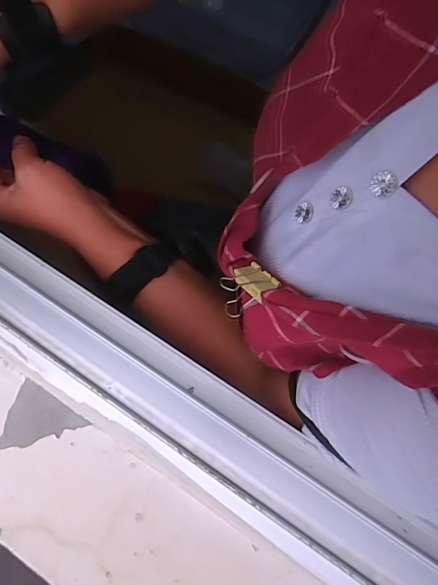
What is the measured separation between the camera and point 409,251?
0.622ft

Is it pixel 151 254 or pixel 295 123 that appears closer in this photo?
pixel 295 123

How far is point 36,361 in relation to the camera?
0.289 metres

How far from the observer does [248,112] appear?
4.271 ft

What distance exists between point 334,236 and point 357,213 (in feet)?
0.052

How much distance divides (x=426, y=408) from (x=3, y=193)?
0.338 metres

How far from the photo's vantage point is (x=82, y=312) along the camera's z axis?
29.5cm

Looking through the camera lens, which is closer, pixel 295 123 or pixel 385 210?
pixel 385 210

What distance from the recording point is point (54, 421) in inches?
11.18

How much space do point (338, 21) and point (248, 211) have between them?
0.362 ft

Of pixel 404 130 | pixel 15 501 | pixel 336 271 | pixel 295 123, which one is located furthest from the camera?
pixel 15 501

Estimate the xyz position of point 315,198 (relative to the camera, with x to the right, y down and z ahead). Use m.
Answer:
(0.054, -0.053, 0.229)

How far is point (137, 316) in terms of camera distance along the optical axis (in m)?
0.324

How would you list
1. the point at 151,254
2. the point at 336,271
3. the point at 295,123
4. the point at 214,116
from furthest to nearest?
1. the point at 214,116
2. the point at 151,254
3. the point at 295,123
4. the point at 336,271

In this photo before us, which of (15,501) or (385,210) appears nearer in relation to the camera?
(385,210)

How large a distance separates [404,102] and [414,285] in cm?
8.3

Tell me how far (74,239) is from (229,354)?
15.4 cm

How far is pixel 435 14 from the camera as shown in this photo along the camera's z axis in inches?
6.81

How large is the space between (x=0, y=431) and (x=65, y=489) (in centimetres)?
6.1

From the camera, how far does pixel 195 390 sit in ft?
0.903

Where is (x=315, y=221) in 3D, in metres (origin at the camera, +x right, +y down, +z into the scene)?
(0.054, -0.039, 0.227)

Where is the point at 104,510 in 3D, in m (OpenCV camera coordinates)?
(-0.076, 0.145, 0.272)

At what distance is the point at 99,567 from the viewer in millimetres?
264
